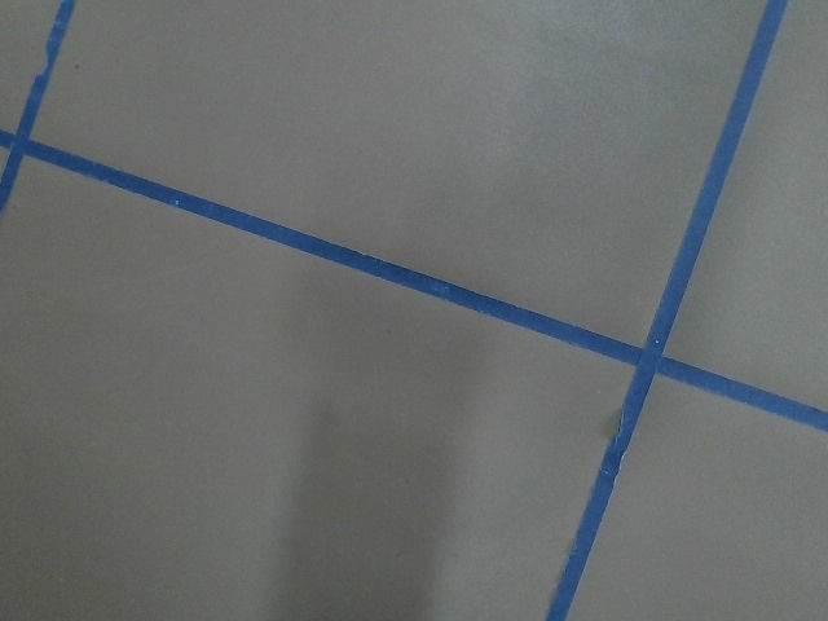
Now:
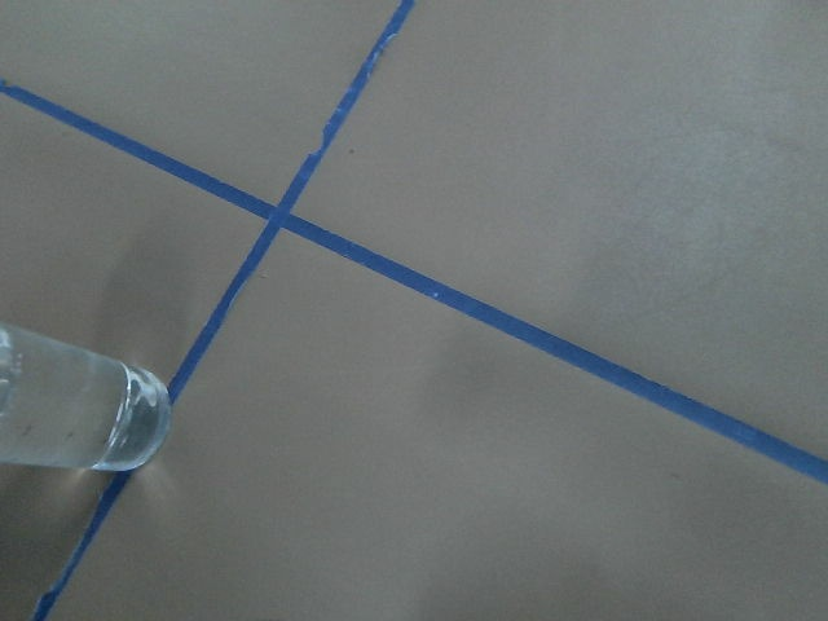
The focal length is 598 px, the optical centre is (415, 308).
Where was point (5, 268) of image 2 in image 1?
out of view
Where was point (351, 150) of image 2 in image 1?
[76, 66]
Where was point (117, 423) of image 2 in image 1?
out of view
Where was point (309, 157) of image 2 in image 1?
[37, 78]
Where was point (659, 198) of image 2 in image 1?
[364, 84]
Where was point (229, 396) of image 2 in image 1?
[8, 324]
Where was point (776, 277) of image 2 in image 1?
[465, 148]
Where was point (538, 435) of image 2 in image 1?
[281, 316]
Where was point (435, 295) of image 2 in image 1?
[176, 203]
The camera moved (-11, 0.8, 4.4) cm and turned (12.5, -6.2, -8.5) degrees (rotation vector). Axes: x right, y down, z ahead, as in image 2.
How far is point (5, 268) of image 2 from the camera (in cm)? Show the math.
In image 1: out of view, so can't triangulate
Depth by eye ~ 40.5 cm
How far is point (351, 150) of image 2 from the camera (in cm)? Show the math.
In image 1: (76, 66)
Lens distortion: small
With the camera's turn undone = (76, 66) rotated by (-12.5, 6.2, 8.5) degrees = (201, 178)
Disparity in x = 201 - 351 = -150 px
Pixels from centre = 201 - 415 = -214 px
Depth = (focal length * move right - pixels from centre * move ahead) / disparity = (598 * (-11) - (-214) * 4.4) / (-150) = (-6578 - (-941.6)) / (-150) = -5636.4 / (-150) = 37.6 cm
